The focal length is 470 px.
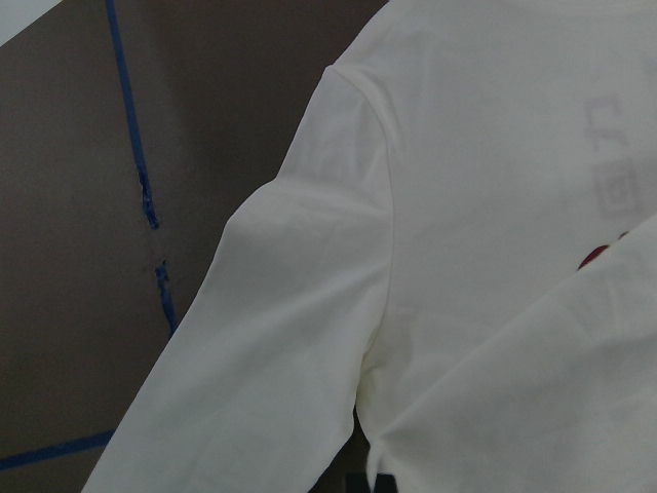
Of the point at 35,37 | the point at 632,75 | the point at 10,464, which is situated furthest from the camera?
the point at 35,37

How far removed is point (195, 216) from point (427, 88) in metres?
0.189

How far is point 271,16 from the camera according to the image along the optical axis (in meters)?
0.351

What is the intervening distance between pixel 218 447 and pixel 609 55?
13.35 inches

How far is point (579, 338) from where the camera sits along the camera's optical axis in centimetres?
22.6

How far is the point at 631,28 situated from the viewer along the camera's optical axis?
253mm

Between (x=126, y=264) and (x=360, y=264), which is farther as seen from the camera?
(x=126, y=264)

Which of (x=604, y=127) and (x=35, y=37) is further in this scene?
(x=35, y=37)

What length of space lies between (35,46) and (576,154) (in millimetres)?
490

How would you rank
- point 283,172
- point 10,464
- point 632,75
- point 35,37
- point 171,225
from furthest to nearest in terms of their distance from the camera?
point 35,37 → point 10,464 → point 171,225 → point 283,172 → point 632,75

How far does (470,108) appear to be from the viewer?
283 millimetres

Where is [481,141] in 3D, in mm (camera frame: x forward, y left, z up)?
(278, -89, 61)

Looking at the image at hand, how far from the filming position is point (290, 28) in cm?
34.3

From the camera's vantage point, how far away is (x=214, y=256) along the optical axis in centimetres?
34.6

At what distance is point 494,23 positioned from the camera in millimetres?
284

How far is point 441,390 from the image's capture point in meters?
0.218

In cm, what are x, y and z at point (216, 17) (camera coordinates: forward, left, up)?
(37.2, 8.9, 17.8)

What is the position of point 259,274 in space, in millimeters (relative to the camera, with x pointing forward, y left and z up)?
(329, 49, -21)

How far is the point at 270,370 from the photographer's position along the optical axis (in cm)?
31.7

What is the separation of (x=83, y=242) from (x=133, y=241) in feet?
0.187

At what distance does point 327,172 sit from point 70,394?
28.1cm

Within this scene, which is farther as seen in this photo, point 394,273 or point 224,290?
point 224,290

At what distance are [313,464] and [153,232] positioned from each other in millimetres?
209
